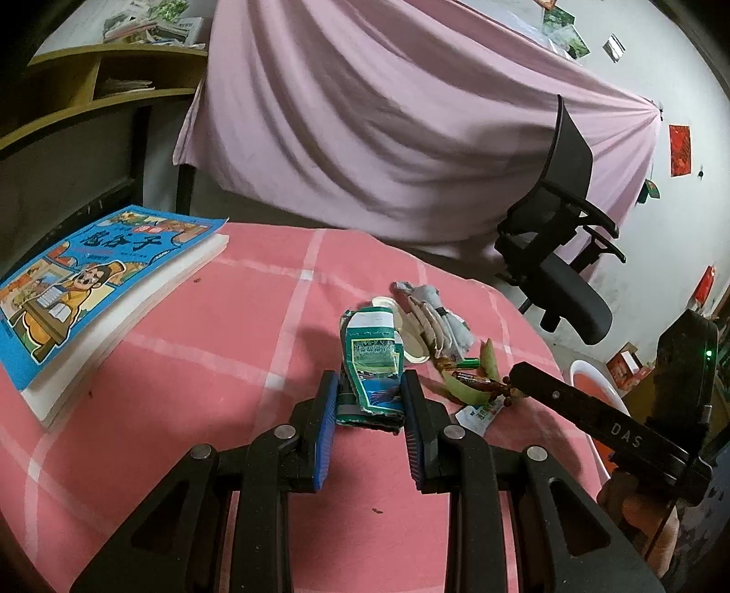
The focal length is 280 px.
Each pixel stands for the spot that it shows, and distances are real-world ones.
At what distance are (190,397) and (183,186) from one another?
3.611 feet

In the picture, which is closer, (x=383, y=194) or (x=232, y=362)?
(x=232, y=362)

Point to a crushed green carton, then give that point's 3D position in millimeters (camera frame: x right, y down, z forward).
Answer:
[372,370], at (3, 28, 123)

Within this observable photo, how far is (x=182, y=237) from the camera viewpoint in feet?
0.562

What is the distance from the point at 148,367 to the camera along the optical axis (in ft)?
0.361

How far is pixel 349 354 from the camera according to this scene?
0.128 m

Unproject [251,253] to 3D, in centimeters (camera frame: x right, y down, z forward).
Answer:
(-9.5, -4.5, 21.5)

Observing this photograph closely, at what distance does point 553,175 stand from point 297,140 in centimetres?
76.5

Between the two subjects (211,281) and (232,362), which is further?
(211,281)

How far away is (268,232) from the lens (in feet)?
0.800

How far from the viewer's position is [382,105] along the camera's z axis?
0.686 meters

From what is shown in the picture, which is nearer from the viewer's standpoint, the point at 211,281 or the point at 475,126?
the point at 211,281

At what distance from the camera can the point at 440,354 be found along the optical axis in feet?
0.653

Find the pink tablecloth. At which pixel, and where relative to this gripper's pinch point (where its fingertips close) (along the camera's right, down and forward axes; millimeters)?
(183,365), offset (-94, -5, -11)

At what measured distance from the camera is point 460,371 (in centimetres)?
20.4

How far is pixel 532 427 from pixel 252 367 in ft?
0.692

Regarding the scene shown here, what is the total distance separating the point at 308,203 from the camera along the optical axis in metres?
0.876

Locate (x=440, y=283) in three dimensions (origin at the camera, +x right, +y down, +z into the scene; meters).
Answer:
(0.076, -0.025, 0.280)

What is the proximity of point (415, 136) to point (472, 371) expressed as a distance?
809 millimetres
